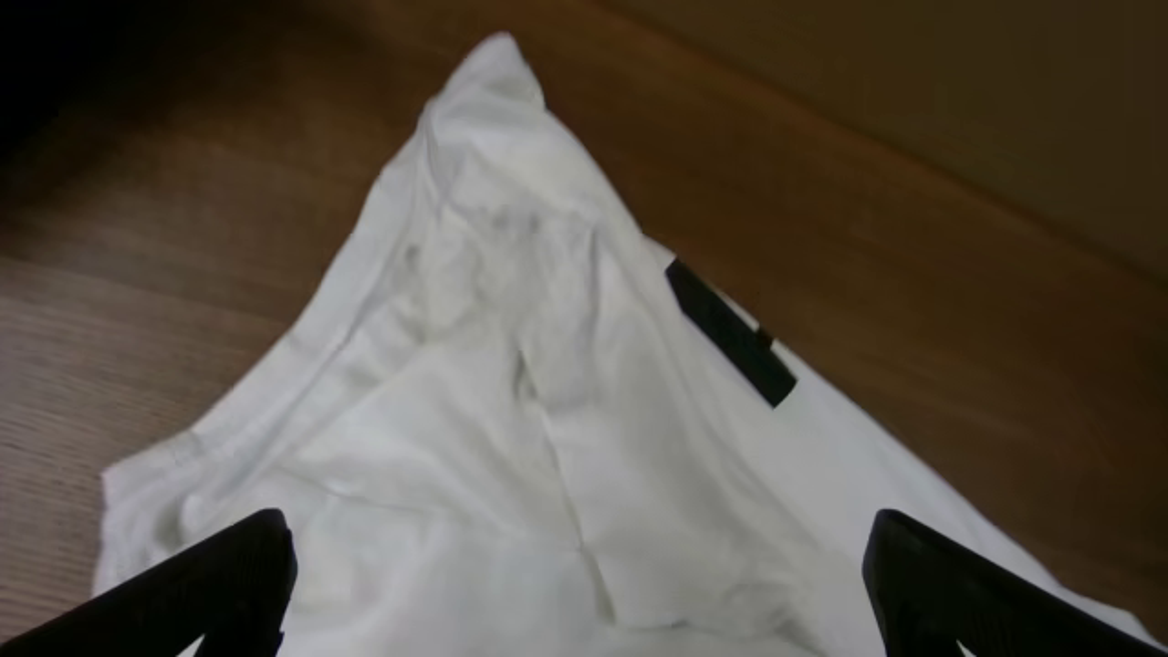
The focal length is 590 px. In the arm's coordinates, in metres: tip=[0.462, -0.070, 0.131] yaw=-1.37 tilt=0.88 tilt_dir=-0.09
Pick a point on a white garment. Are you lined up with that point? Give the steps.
White garment: at (553, 495)
Going straight down, the gripper lands at: (453, 551)
Gap right in the picture ≈ 0.038 m
Gap up in the picture ≈ 0.023 m
Picture right, in the arm's axes = (cos(yaw), sin(yaw)) = (cos(-1.37), sin(-1.37)) = (0.199, -0.980)
Picture up, in the arm's axes = (-sin(yaw), cos(yaw)) = (0.980, 0.199)
Move = gap right · picture right + gap up · picture up = 0.038 · (0.199, -0.980) + 0.023 · (0.980, 0.199) = (0.030, -0.033) m
Goal = tip + move = (0.462, -0.070) + (0.030, -0.033) = (0.492, -0.103) m
Length of the move = √(0.030² + (-0.033)²) = 0.045 m
Lined up (within 0.02 m)? 0.045 ≥ 0.02, so no
